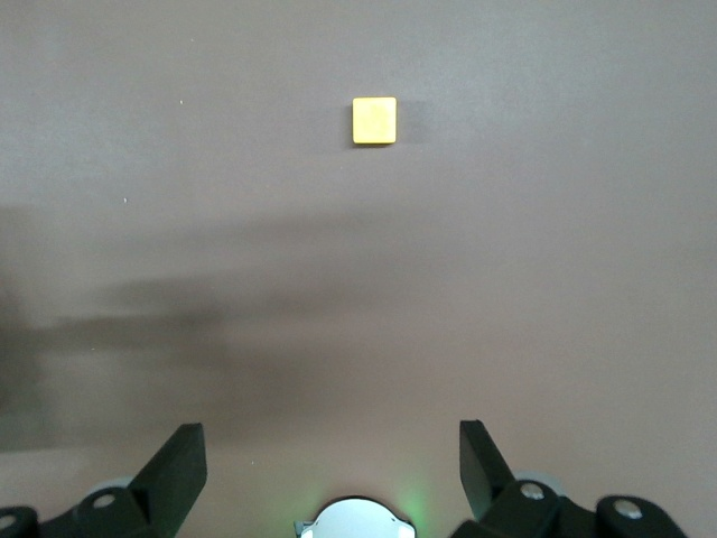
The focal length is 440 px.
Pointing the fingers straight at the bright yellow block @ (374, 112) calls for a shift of 3.0 cm right and 20.3 cm up.
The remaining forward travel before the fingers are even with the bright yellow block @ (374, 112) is 36.5 cm.
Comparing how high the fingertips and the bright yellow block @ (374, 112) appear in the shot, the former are lower.
